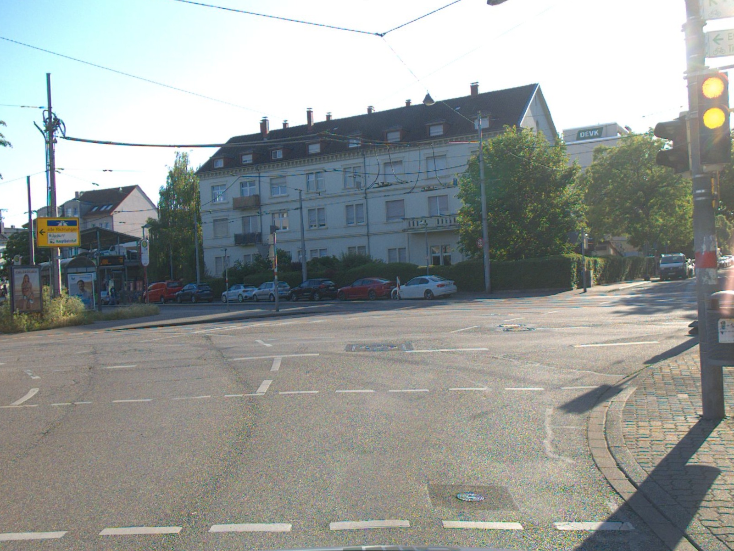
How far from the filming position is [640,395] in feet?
28.0

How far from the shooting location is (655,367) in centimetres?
993

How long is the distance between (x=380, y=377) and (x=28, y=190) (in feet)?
131

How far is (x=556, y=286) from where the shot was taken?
143 feet

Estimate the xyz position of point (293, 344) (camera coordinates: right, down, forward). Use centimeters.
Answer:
(-147, 132, 1484)

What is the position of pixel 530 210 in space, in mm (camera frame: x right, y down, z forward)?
(10728, -4091, 48607)

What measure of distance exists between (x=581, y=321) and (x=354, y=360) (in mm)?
8207

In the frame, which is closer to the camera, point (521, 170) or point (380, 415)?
point (380, 415)

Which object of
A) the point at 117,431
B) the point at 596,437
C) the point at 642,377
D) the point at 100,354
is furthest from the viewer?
the point at 100,354

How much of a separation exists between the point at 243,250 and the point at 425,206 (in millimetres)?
21437

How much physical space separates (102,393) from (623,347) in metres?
8.58

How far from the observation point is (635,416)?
24.3 feet

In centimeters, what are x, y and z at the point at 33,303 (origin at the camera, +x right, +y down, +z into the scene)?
(-1420, 112, 3145)

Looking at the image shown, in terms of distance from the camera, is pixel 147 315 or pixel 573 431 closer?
pixel 573 431

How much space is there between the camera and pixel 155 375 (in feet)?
37.8

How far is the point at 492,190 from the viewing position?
49.1 m

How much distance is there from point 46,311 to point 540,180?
3079 cm

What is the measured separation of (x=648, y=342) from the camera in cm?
1338

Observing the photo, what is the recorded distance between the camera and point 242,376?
10878 mm

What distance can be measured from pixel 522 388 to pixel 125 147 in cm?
2645

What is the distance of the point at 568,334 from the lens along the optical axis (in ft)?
50.3

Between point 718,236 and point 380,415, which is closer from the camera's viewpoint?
point 718,236

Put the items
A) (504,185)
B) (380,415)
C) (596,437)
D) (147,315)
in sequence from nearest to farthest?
(596,437) → (380,415) → (147,315) → (504,185)
